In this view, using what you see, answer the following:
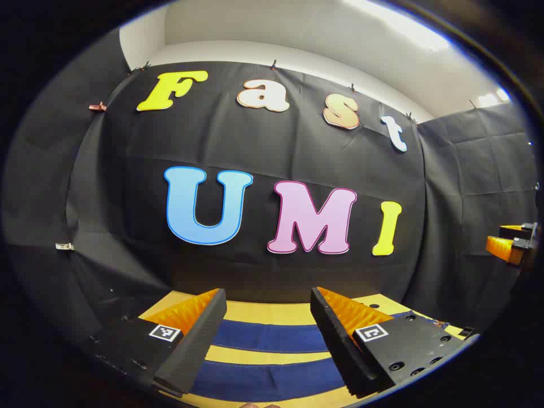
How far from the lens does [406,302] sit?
2.460ft

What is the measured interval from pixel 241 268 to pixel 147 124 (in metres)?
0.870

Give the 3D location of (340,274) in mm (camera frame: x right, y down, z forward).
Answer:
(319, 368, 736)

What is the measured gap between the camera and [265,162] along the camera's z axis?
704mm

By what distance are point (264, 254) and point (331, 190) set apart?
40.7cm

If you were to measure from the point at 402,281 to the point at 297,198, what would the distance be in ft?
2.861

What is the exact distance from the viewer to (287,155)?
717mm

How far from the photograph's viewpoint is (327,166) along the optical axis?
740mm

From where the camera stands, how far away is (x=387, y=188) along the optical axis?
2.534ft

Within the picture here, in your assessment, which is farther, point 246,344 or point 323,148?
point 323,148

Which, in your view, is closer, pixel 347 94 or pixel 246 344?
pixel 246 344

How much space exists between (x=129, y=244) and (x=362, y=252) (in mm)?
1080

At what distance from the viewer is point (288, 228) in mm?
703

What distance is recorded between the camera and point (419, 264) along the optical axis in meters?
0.783

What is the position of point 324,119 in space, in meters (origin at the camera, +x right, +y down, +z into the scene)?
(0.251, -0.460, 0.760)

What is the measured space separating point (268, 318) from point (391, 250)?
70.1 cm

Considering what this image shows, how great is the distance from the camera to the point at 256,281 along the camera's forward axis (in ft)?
2.307

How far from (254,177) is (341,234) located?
453mm

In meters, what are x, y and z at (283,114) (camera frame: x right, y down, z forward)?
(0.053, -0.457, 0.727)

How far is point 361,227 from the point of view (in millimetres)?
745
